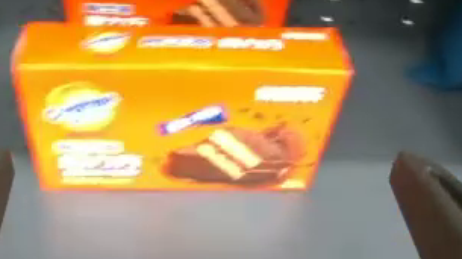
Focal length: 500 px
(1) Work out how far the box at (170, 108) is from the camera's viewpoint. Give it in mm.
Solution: 272 millimeters.
